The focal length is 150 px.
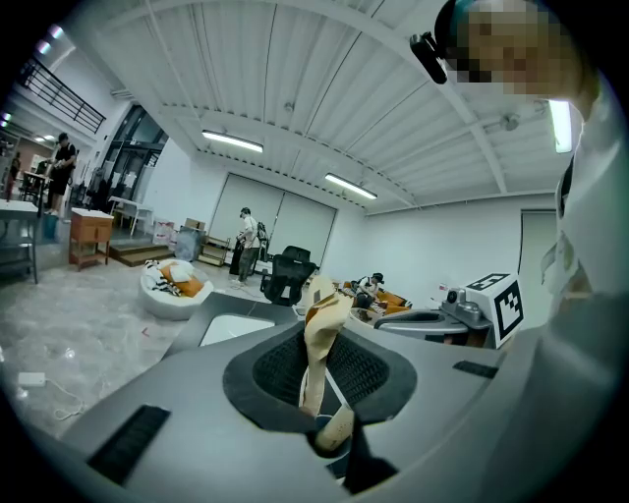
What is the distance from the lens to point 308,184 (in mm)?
4452

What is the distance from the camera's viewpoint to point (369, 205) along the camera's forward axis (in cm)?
474.3

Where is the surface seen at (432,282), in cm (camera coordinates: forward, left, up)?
(243.6, -229.6, -61.3)

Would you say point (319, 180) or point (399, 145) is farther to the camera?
point (319, 180)

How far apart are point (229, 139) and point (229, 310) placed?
116.20 inches

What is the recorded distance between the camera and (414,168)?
217.4 centimetres

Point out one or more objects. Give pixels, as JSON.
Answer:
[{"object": "wrapped toothbrush", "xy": [321, 323]}]

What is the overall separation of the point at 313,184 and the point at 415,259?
11.615 feet

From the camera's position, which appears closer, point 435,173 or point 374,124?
point 374,124

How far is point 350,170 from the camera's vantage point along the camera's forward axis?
8.525 feet

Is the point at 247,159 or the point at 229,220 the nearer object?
the point at 247,159

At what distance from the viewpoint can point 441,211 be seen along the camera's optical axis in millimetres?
2560

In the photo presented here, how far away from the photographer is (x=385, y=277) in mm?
3629

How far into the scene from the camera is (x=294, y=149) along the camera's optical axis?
2772mm

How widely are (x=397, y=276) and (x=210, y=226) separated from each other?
17.265ft

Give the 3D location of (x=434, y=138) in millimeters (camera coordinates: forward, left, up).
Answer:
(1378, -1603, 1524)

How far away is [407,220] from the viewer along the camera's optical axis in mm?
3425

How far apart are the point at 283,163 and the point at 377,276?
3.605 meters
